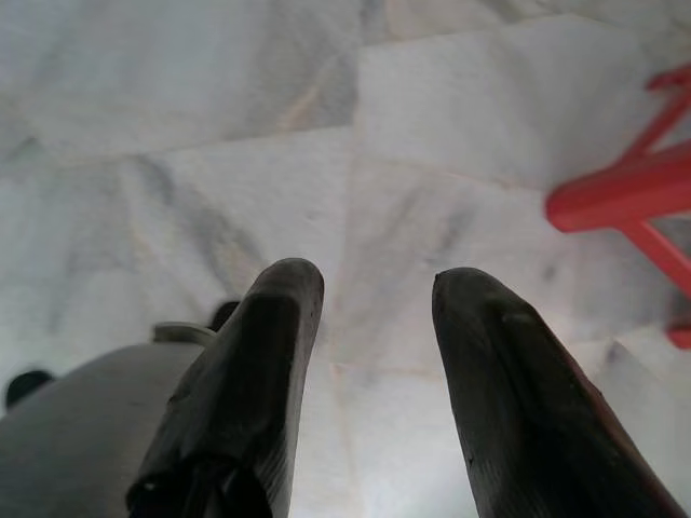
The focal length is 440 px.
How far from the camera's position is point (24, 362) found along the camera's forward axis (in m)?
0.60

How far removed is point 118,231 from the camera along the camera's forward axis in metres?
0.63

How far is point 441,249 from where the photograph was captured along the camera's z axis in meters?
0.67

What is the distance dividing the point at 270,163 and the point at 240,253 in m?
0.14

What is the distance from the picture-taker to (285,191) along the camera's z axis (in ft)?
2.15

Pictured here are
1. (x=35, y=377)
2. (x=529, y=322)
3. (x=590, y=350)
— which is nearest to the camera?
(x=529, y=322)

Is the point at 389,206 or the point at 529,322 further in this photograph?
the point at 389,206

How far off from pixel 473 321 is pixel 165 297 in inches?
24.42

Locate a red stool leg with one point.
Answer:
(614, 201)

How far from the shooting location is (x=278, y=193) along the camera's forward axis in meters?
0.65

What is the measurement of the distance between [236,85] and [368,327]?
419mm

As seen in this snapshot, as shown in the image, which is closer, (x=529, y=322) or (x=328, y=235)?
(x=529, y=322)

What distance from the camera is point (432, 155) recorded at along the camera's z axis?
68.9 cm

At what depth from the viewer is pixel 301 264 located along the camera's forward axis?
0.309 ft

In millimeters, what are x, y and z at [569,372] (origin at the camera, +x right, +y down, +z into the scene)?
(32, 17, 61)

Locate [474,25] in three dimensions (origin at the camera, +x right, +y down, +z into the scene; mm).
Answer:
(232, -413, 771)

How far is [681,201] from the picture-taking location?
51.0 cm

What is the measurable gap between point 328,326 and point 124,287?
0.30 m
